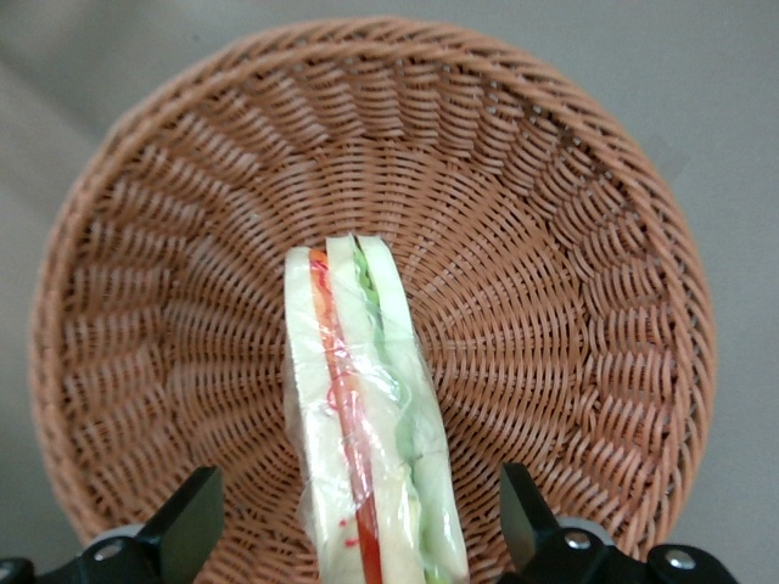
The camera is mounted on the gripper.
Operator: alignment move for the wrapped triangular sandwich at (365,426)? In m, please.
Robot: right: 0.003 m; up: 0.009 m
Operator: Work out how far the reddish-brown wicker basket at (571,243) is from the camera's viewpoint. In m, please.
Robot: 0.229 m
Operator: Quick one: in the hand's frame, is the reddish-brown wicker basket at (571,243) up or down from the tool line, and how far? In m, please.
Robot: up: 0.067 m
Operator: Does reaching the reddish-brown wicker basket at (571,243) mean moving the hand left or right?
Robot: right
